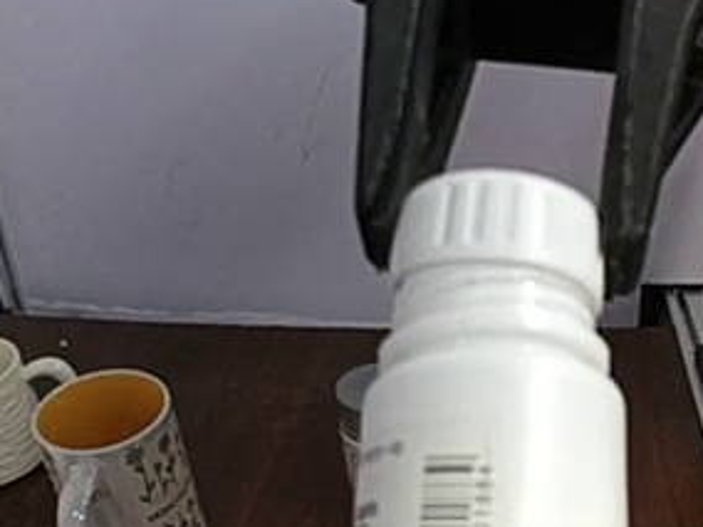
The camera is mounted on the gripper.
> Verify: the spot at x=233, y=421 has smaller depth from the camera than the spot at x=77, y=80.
yes
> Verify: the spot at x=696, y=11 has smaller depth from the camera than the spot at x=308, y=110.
yes
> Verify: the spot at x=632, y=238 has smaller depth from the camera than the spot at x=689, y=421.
yes
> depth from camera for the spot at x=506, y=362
It's about 9.0 cm away.
